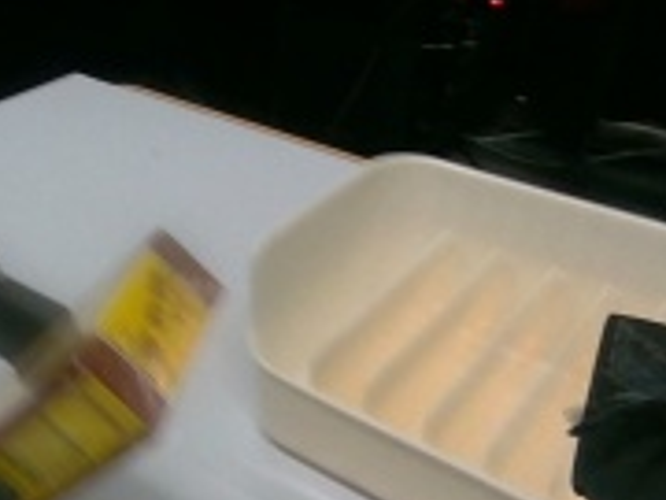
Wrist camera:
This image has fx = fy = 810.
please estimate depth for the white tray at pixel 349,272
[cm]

About 40.3 centimeters.

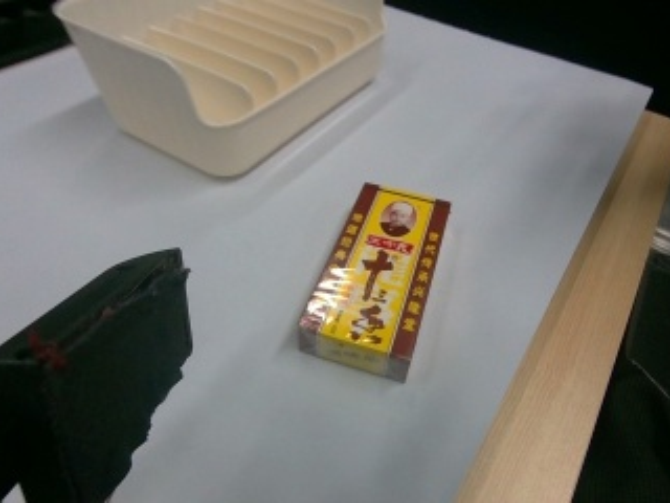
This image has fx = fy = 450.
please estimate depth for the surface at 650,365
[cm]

About 8.1 centimeters.

